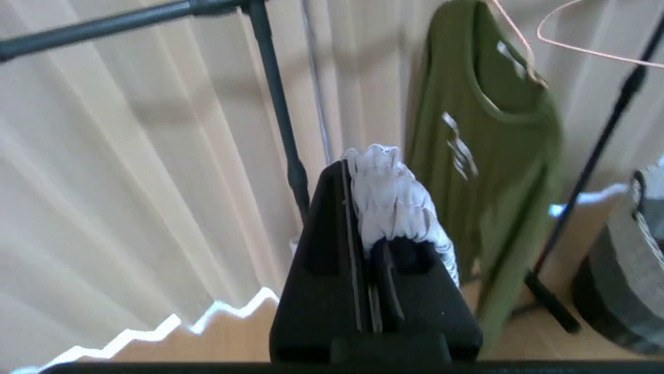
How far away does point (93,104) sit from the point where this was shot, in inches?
~23.5 in.
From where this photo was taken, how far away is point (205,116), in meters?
~0.666 m.
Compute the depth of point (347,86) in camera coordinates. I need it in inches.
~27.7 in.
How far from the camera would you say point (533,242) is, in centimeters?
~51.3 cm.
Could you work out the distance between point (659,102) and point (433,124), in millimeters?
~857 mm.
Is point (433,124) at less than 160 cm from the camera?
Yes.
